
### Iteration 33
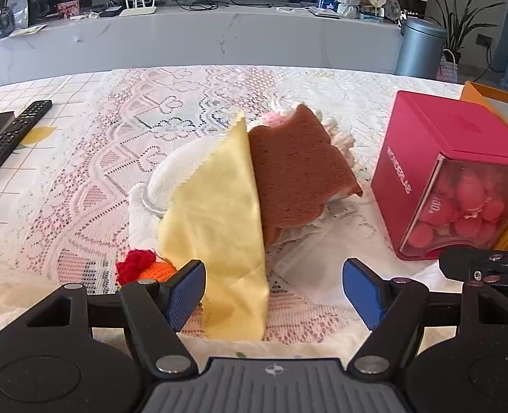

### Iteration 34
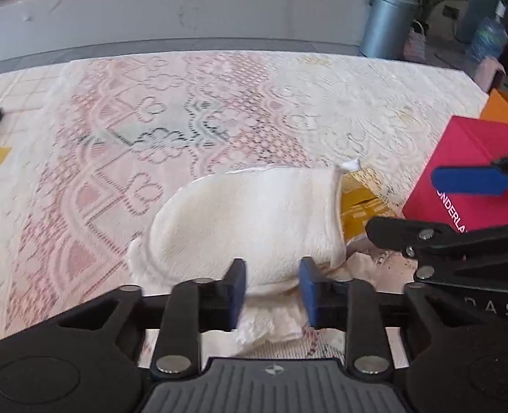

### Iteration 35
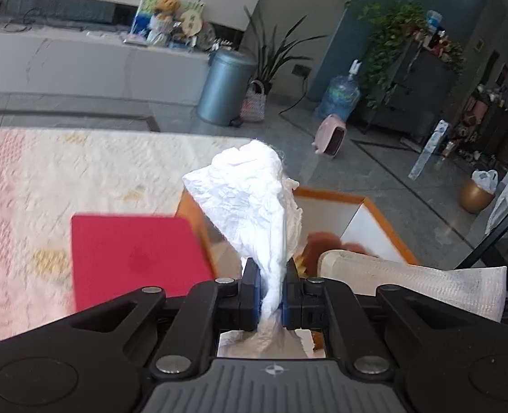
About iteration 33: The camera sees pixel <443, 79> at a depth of 168.7 centimeters.
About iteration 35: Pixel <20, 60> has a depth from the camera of 124.5 centimeters.
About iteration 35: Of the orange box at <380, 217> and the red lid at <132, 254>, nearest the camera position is the red lid.
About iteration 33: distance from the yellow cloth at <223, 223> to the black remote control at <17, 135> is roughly 38.7 centimeters
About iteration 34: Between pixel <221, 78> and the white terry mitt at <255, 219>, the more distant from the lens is pixel <221, 78>.
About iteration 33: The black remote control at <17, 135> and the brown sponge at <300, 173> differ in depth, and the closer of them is the brown sponge.
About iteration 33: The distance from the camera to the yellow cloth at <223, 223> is 24.1 centimeters.
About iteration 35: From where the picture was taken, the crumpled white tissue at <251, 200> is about 14.0 centimeters away.
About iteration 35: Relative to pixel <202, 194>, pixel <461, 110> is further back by 381.5 centimeters.
